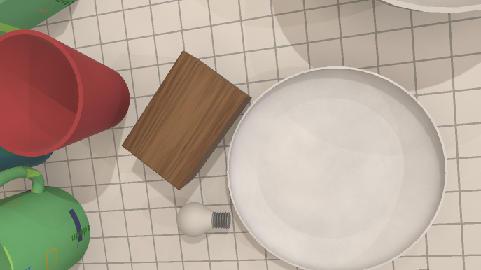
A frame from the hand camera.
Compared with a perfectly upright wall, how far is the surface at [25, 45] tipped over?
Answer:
9 deg
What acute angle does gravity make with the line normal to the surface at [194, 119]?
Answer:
0 deg
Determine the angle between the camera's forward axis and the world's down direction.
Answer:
9 deg
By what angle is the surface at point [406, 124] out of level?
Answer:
20 deg
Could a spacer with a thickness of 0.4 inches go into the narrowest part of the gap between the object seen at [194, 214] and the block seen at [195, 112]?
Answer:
yes
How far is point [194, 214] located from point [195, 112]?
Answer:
3.4 inches
